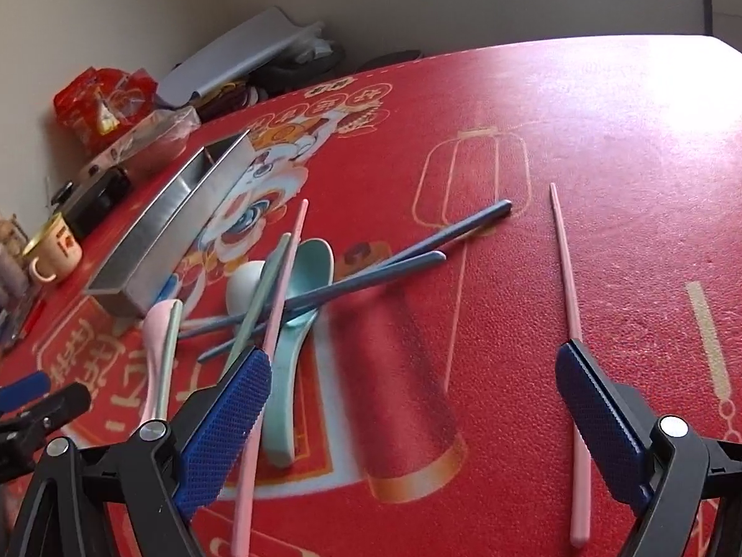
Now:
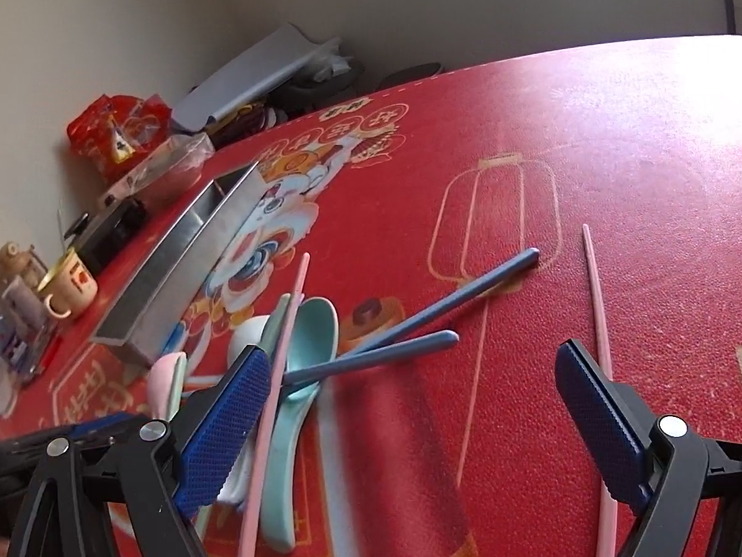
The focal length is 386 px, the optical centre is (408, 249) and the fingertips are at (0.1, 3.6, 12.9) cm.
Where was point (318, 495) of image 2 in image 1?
[316, 411]
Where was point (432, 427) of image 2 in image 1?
[420, 343]
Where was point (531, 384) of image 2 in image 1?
[506, 306]
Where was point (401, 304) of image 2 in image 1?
[389, 246]
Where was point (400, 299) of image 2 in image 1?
[388, 242]
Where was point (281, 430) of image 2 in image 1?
[282, 352]
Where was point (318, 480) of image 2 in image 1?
[316, 397]
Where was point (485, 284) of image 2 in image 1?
[463, 228]
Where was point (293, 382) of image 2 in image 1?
[293, 308]
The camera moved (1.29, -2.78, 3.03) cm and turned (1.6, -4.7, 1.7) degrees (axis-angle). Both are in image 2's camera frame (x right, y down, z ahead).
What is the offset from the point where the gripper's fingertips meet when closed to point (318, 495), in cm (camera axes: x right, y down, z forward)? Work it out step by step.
In image 1: (316, 411)
Lens distortion: too large to triangulate
Depth by eye ≈ 15.3 cm
Right of the camera ≈ -4.3 cm
Down from the camera ≈ 11.7 cm
From the fingertips = (right, down, depth) - fingertips = (-4.3, 11.7, 15.3) - (0.1, 3.6, 12.9) = (-4.4, 8.1, 2.4) cm
Between the fingers? no
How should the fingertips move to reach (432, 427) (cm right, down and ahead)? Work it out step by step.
In image 1: (420, 343)
Lens distortion: too large to triangulate
Depth by eye ≈ 16.5 cm
Right of the camera ≈ 1.1 cm
Down from the camera ≈ 8.3 cm
From the fingertips = (right, down, depth) - fingertips = (1.1, 8.3, 16.5) - (0.1, 3.6, 12.9) = (1.0, 4.7, 3.6) cm
Between the fingers? no
